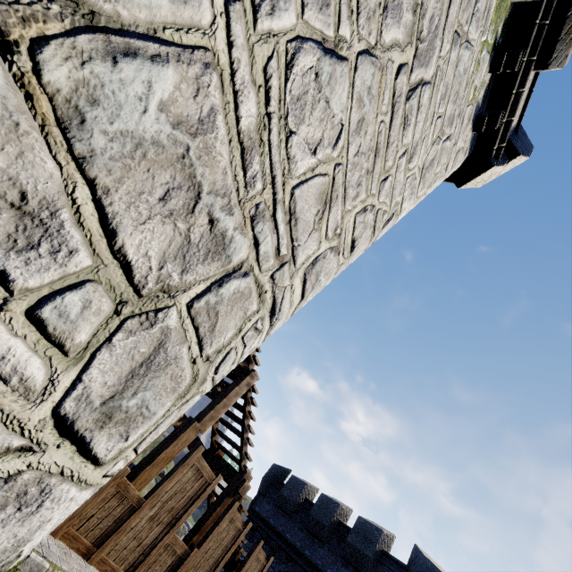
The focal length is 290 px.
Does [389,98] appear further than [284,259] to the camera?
Yes

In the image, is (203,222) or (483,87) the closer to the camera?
(203,222)

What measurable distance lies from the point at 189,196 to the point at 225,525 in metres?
7.82

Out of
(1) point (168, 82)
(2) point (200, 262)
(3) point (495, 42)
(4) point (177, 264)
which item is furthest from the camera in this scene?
(3) point (495, 42)

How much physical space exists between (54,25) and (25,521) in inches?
83.8

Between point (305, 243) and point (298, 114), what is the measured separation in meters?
0.98

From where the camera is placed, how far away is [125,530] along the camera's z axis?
15.9 ft

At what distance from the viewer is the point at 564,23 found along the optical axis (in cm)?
588

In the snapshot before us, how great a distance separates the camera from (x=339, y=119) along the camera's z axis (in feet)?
7.48

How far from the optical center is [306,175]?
2.20 metres

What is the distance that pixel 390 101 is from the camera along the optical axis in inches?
111

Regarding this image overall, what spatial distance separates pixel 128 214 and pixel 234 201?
2.07ft

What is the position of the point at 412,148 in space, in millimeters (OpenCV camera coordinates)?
(1647, -1787, 3725)

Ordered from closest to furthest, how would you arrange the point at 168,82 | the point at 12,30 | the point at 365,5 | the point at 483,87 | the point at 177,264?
the point at 12,30
the point at 168,82
the point at 177,264
the point at 365,5
the point at 483,87

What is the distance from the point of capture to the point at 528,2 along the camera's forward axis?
5215mm

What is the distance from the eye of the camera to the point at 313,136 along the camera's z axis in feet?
6.91

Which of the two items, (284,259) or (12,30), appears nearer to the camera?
(12,30)

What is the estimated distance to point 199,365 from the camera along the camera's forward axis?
2.00 meters

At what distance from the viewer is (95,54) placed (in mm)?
1023

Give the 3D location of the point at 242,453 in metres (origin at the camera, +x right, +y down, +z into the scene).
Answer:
(-1.18, 4.56, 7.79)

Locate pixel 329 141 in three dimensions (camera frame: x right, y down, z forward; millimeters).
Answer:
(345, -1150, 2279)

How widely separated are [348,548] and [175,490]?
12.2 m

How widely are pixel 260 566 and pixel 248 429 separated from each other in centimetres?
358
